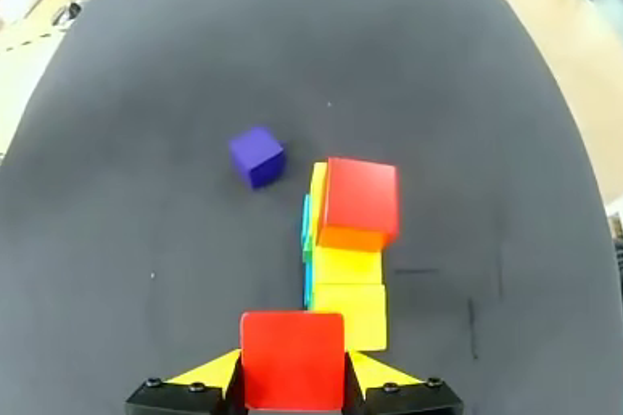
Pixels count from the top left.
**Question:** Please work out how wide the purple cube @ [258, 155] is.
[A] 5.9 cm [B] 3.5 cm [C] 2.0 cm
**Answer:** B

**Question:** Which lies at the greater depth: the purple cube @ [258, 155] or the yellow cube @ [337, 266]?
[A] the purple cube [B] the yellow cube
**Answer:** A

